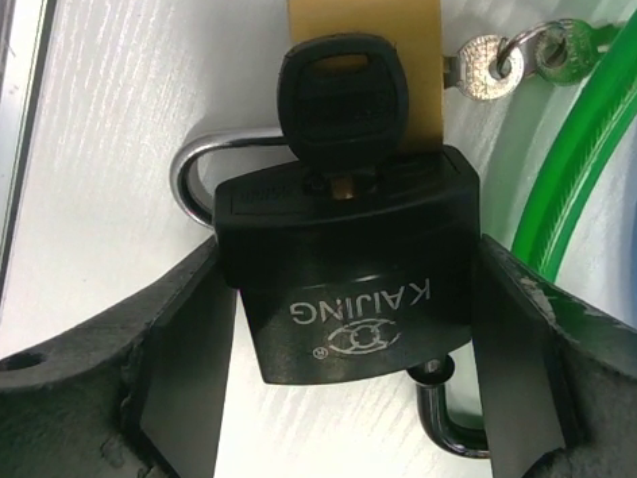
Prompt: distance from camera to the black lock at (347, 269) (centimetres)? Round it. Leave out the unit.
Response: 12

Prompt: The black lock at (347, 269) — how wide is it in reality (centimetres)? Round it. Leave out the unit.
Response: 5

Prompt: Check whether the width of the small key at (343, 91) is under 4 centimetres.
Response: yes

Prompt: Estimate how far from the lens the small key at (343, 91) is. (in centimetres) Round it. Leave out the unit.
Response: 11

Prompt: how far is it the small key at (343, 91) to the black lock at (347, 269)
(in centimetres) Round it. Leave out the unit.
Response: 4

